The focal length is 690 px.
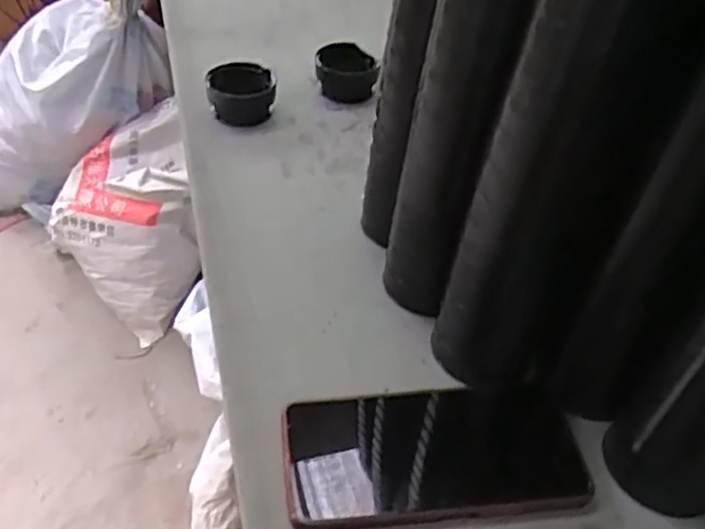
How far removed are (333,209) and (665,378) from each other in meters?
0.277

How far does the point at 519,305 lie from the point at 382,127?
0.159 meters

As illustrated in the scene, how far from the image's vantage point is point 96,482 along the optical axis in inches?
42.32

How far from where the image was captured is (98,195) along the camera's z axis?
1247mm

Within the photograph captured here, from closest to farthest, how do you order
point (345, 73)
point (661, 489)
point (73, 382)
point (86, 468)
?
1. point (661, 489)
2. point (345, 73)
3. point (86, 468)
4. point (73, 382)

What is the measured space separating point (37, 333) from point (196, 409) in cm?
37.4

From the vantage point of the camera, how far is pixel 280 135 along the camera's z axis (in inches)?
24.31

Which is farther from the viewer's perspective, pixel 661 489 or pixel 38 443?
pixel 38 443

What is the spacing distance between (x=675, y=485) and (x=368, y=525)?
0.532 feet

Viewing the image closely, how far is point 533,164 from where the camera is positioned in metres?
0.348

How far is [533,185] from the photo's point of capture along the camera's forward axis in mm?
356

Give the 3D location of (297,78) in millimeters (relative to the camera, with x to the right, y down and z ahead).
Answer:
(-54, -184, 678)

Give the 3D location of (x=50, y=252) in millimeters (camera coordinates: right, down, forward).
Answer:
(-639, -26, 1435)

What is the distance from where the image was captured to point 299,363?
0.433 meters

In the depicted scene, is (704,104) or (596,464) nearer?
(704,104)

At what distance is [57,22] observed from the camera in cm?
141.5

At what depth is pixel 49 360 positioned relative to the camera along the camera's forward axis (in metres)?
1.238

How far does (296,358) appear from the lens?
1.432 ft

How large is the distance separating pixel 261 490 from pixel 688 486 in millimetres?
224

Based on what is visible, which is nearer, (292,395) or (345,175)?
(292,395)

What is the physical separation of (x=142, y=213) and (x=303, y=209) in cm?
76.8

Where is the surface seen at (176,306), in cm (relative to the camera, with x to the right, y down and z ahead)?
(-33.1, 7.8, 127.8)

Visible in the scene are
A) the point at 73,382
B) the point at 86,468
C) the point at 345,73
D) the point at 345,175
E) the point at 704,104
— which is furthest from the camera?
the point at 73,382
